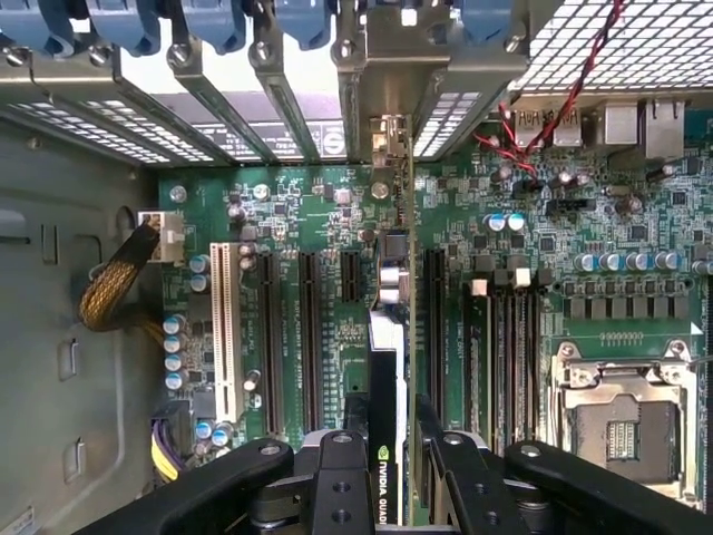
1. The spot at x=9, y=402 — depth? I need it in centimetres. A rough figure will do. Return JSON.
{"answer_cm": 13}
2. Estimate the camera's range to the card at x=386, y=357. I need it in centimetres. A rough figure will do. Return JSON.
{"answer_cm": 14}
3. In this image, is the spot at x=642, y=230 over 9 cm away from the camera? Return JSON.
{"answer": true}
4. Out of the spot at x=594, y=489 and the spot at x=470, y=375, which is closer in? Return JSON.
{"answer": "spot at x=594, y=489"}
5. Tell me the distance from the camera to the spot at x=66, y=190. I need it in centimetres. A rough figure will do. Return JSON.
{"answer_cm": 16}
6. Quick one: depth of the spot at x=608, y=260? I need it in centimetres. A rough figure will do. Return JSON.
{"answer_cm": 21}
